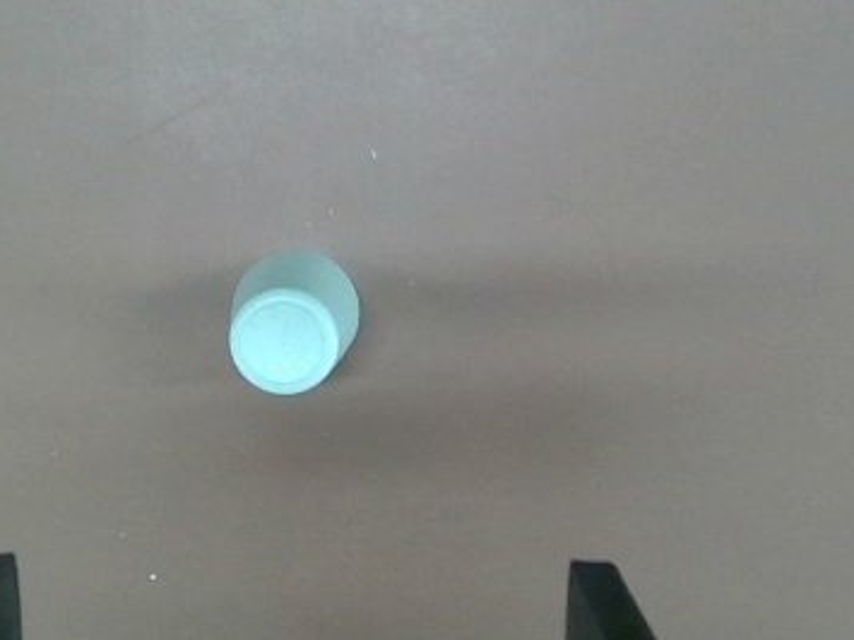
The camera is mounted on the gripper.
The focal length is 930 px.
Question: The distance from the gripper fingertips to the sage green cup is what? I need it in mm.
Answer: Distance from the claw tips to the sage green cup is estimated at 317 mm.

